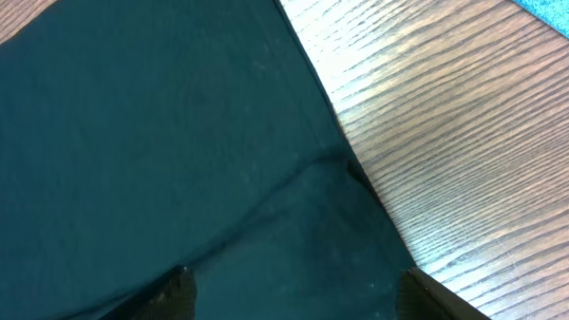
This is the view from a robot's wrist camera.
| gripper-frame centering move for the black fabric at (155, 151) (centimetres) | 11.4 to the left and 3.7 down |
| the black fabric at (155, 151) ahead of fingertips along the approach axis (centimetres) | 18.2 |
